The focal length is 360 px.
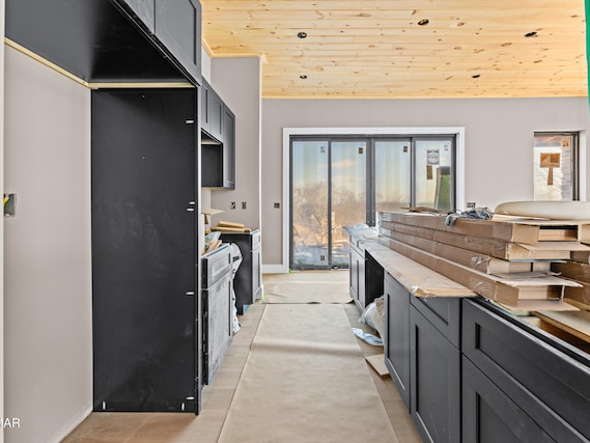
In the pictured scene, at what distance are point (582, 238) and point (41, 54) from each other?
6.80 feet

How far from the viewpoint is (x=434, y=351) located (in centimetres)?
146

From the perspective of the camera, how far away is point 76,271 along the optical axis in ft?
6.13

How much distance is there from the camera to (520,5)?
3268mm

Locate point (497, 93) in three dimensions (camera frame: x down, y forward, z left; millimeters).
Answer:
(-2125, 5938, -3372)

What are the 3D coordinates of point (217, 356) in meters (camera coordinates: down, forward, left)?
(0.88, 2.39, 0.51)

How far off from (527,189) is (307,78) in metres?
4.22

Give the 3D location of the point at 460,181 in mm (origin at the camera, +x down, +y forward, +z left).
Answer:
(-694, 6141, -2854)

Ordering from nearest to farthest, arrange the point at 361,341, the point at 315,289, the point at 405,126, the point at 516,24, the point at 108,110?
1. the point at 108,110
2. the point at 361,341
3. the point at 516,24
4. the point at 315,289
5. the point at 405,126

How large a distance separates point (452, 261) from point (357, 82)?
4.58 metres

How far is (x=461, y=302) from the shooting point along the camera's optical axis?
1216mm

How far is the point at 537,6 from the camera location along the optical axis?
328 centimetres

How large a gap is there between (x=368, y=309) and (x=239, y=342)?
3.82 ft

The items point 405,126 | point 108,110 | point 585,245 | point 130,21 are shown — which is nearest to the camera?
point 585,245

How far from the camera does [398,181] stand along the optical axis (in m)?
6.21

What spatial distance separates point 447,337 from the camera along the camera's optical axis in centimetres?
132

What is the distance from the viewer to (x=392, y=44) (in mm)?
4104

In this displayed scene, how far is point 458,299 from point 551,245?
0.34 meters

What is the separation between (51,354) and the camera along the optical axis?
65.9 inches

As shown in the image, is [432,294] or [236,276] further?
[236,276]

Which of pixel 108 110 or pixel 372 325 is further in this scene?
pixel 372 325

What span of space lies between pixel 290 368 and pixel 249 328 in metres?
0.89

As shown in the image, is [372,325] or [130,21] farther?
[372,325]
